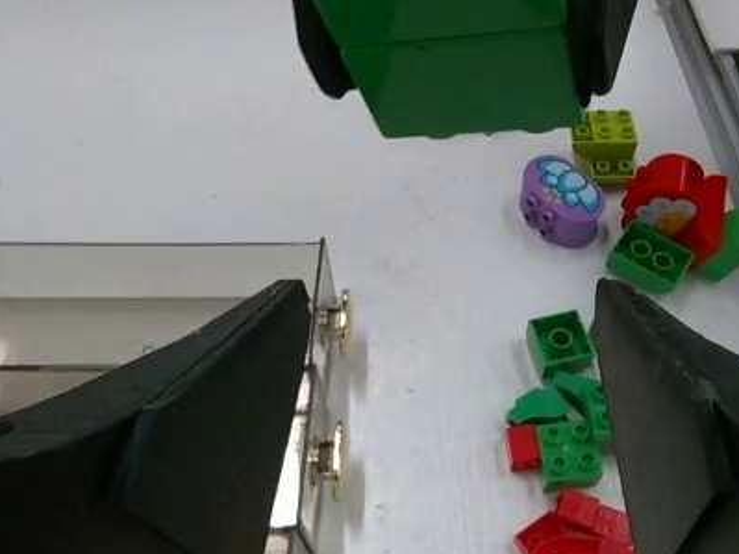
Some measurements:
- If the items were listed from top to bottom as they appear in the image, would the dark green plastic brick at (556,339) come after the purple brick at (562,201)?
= yes
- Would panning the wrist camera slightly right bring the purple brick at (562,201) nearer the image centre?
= yes
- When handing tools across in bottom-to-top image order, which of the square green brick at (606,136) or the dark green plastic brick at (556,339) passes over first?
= the dark green plastic brick
